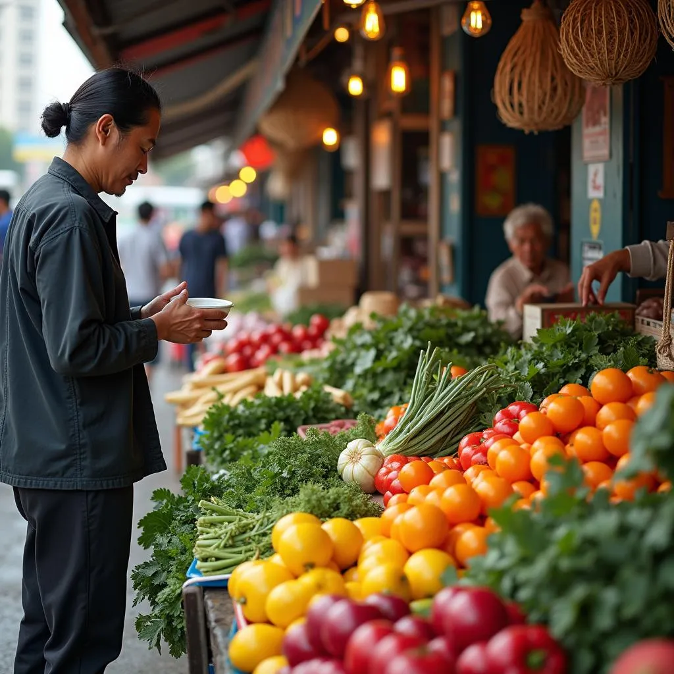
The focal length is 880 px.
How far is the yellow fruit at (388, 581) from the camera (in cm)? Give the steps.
Opposite edges: (360, 583), (408, 584)
True size ≈ 10.6 cm
Size in pixels = √((408 - 360)² + (584 - 583)²) = 48 px
Distance from the camera = focal length × true size / size in pixels = 880 × 10.6 / 48 = 194.3 cm
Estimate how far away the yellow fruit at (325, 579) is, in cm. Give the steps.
Opposite edges: (297, 580), (344, 580)
True size ≈ 10.6 cm
Size in pixels = 344 - 297 = 47 px
Distance from the camera = focal length × true size / size in pixels = 880 × 10.6 / 47 = 198.5 cm
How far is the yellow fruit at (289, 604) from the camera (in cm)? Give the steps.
Opposite edges: (267, 617), (309, 587)
True size ≈ 11.5 cm
Size in pixels = √((309 - 267)² + (617 - 587)²) = 52 px
Distance from the camera = focal length × true size / size in pixels = 880 × 11.5 / 52 = 194.6 cm
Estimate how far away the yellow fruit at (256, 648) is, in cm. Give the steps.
Opposite edges: (228, 648), (281, 648)
True size ≈ 11.7 cm
Size in pixels = 281 - 228 = 53 px
Distance from the camera = focal length × true size / size in pixels = 880 × 11.7 / 53 = 194.3 cm
